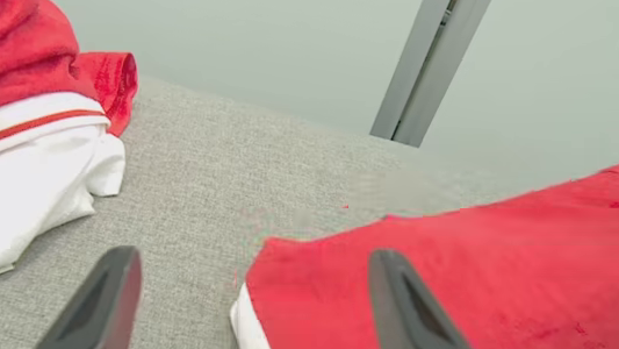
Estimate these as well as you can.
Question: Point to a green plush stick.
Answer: I can't answer that: there isn't a green plush stick in the photo.

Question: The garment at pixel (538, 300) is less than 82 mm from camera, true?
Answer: No.

